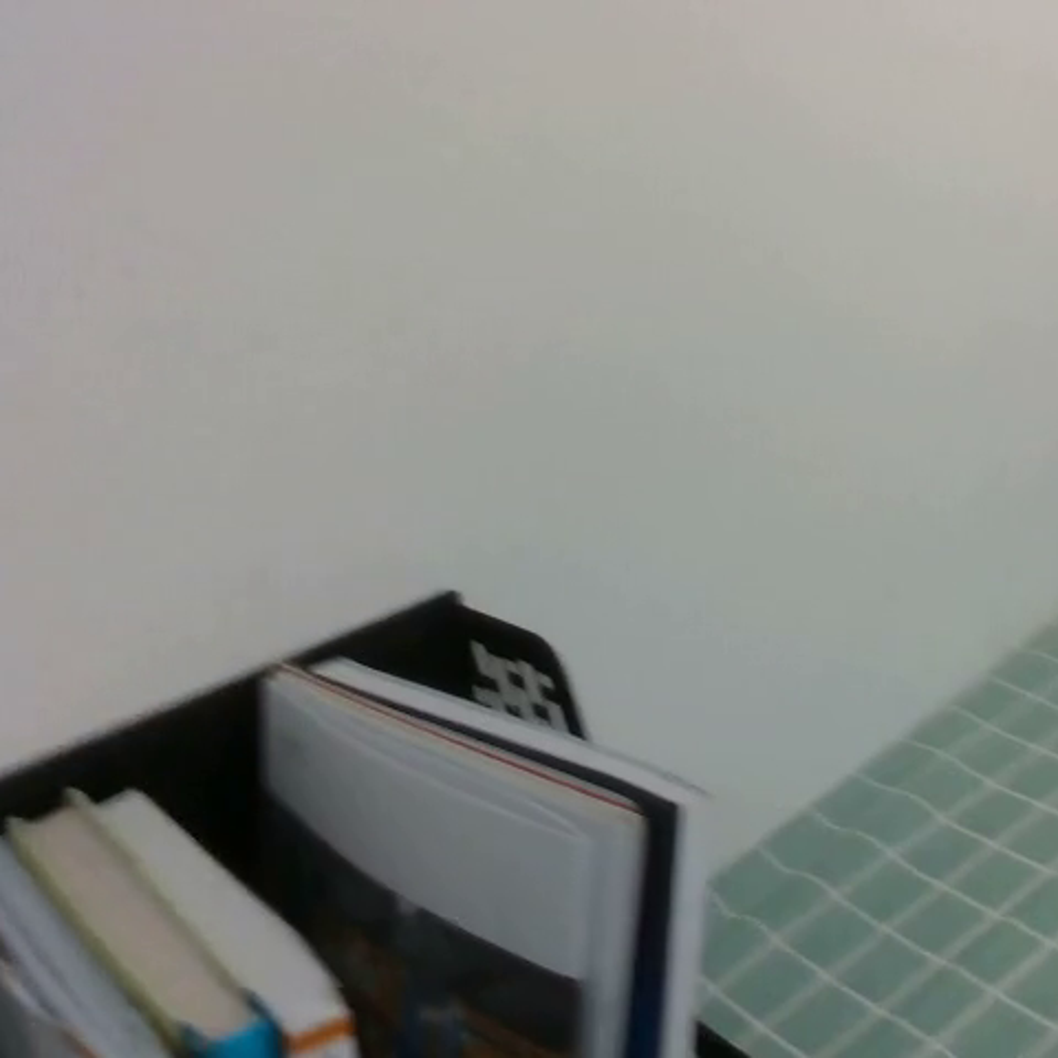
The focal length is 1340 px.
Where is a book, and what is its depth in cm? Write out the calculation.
Position in the image: (252, 942)
Opposite edges: (206, 947), (261, 903)
Size in pixels = √((261 − 206)² + (947 − 903)²) = 70 px
True size ≈ 2.1 cm
Distance from the camera = focal length × true size ÷ size in pixels = 1340 × 2.1 ÷ 70 = 40.2 cm
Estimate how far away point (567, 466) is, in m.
0.656
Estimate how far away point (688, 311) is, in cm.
69.0
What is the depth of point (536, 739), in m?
0.447
